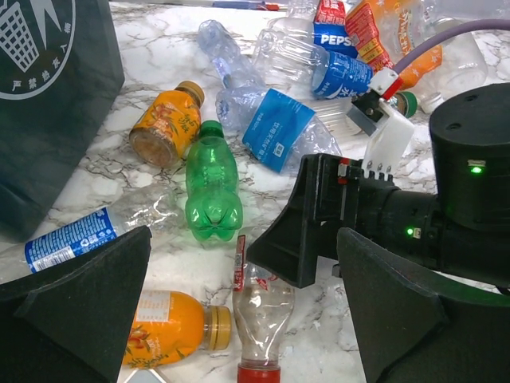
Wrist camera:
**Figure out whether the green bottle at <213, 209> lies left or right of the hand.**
Left!

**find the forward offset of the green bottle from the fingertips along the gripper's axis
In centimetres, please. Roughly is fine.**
The green bottle is 10 centimeters ahead.

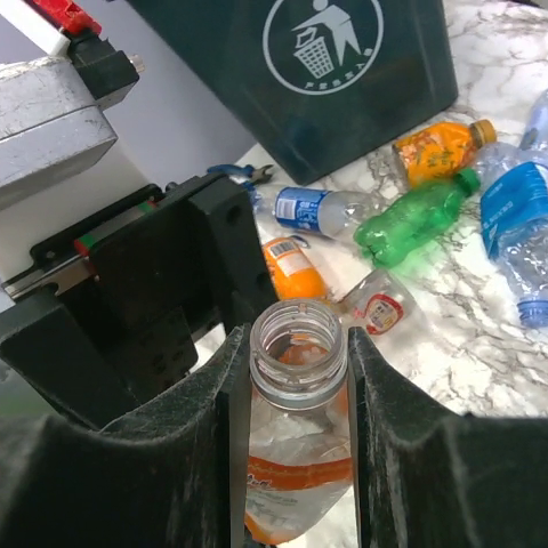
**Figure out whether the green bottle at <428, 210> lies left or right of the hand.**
Right!

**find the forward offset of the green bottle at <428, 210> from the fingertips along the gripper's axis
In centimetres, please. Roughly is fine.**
The green bottle at <428, 210> is 29 centimeters ahead.

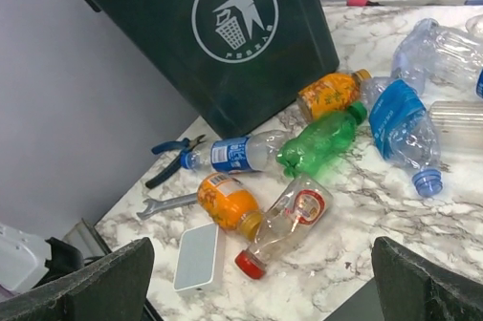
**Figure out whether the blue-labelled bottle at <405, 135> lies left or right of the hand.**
Right!

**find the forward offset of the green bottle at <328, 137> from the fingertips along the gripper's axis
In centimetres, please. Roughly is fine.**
The green bottle at <328, 137> is 32 centimeters ahead.

